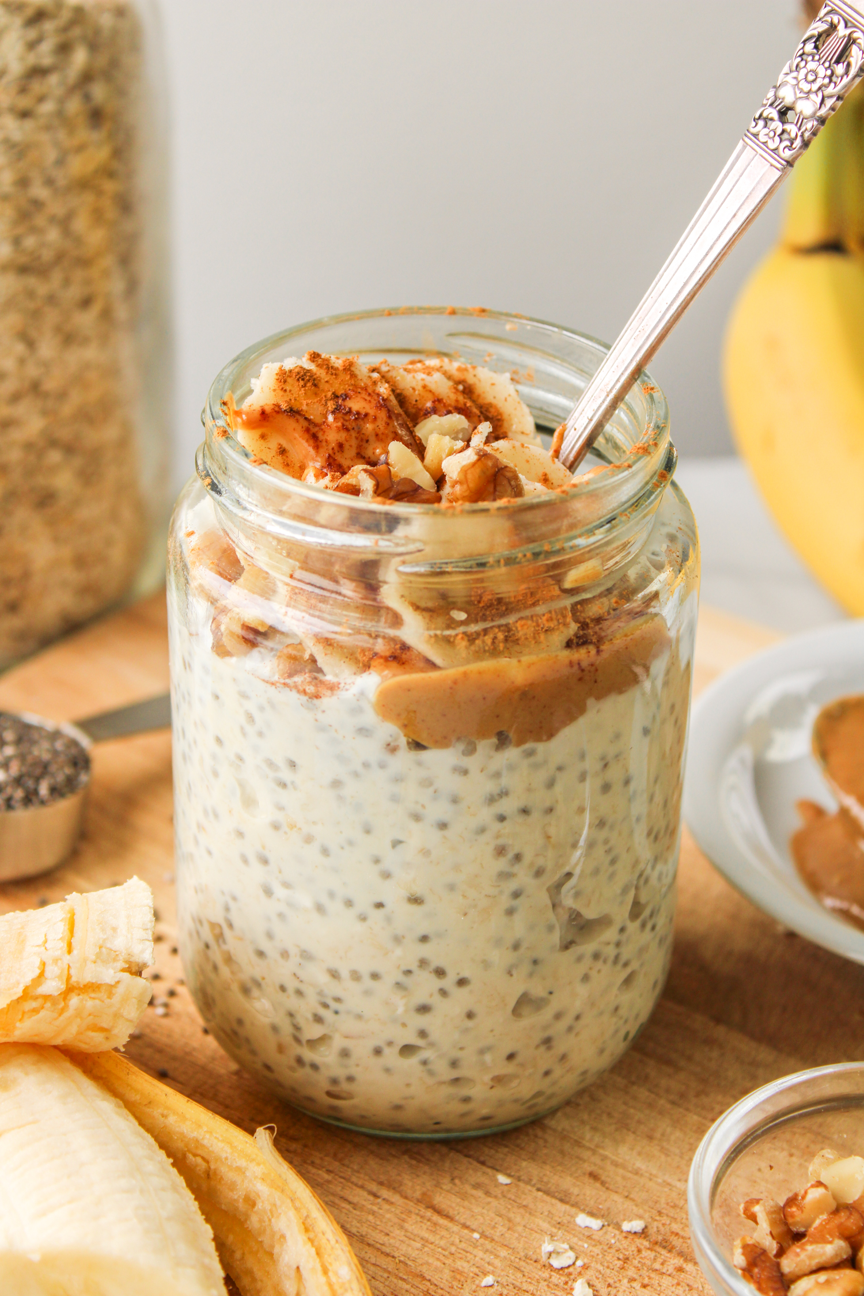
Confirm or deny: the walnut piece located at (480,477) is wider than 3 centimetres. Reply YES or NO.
NO.
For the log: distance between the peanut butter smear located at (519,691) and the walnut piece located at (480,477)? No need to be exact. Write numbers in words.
Three centimetres.
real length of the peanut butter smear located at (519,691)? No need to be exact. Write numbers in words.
Five centimetres.
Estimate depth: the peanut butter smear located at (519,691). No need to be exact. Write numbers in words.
Thirty-two centimetres.
